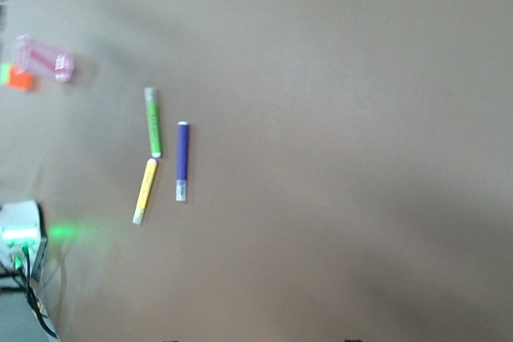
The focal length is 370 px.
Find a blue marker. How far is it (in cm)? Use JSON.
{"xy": [183, 127], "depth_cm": 62.2}
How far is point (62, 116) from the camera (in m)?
0.986
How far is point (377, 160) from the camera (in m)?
0.408
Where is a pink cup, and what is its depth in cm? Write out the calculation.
Position in the image: (38, 58)
Edges: (39, 75), (47, 44)
Apparent span = sqrt((47 - 39)^2 + (75 - 44)^2) = 32 px
Real span ≈ 8.5 cm
Depth = focal length * real span / apparent span = 370 * 8.5 / 32 = 98.3 cm
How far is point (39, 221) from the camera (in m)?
1.074
